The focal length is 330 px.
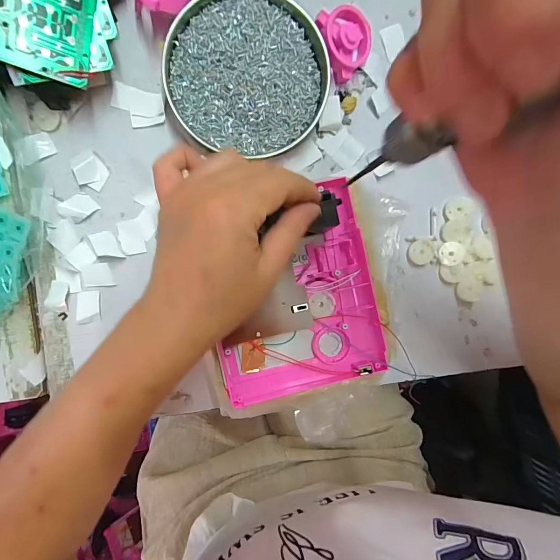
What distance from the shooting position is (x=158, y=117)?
0.295 m

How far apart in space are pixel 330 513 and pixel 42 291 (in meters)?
0.291

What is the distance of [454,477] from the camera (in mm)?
711

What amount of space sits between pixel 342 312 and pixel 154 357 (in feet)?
0.546

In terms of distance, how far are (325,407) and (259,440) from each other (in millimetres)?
150

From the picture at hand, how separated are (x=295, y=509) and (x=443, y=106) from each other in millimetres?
260

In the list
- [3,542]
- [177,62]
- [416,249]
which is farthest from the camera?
[416,249]

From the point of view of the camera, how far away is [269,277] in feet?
0.634

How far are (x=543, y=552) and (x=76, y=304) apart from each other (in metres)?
0.351

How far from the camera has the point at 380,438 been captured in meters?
0.395

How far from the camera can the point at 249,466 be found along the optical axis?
14.47 inches

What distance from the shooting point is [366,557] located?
186mm

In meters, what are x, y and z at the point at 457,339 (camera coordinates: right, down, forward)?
(0.175, 0.062, 0.356)

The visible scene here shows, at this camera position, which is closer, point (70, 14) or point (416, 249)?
point (70, 14)

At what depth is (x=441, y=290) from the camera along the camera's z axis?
35.2cm

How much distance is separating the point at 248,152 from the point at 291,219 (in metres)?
0.123

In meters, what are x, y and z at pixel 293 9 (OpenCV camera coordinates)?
(0.008, -0.227, 0.303)

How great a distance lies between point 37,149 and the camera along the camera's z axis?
0.272m

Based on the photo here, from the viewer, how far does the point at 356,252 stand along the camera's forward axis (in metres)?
0.293

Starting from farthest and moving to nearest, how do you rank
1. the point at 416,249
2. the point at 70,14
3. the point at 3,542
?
the point at 416,249 → the point at 70,14 → the point at 3,542

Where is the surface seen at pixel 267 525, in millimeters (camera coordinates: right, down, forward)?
(-9, 175, 227)

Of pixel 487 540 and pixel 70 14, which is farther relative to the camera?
pixel 70 14

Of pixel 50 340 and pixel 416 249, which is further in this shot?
pixel 416 249
